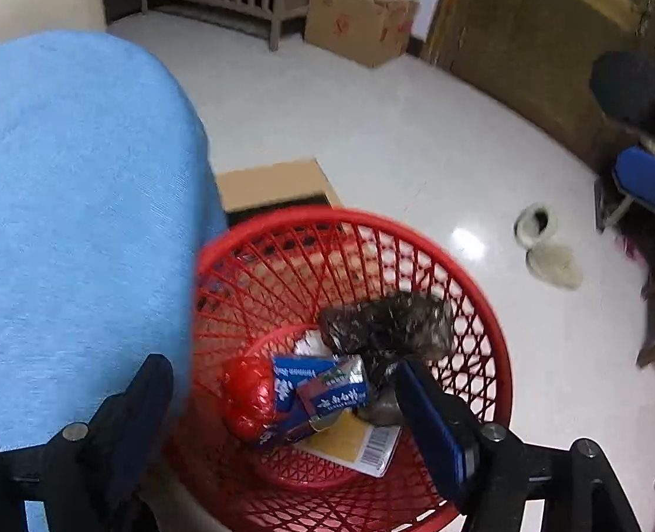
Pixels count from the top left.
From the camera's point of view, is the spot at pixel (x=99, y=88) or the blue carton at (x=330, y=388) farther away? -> The spot at pixel (x=99, y=88)
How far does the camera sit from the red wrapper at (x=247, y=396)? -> 25.8cm
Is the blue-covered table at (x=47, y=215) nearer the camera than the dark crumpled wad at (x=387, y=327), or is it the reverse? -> The blue-covered table
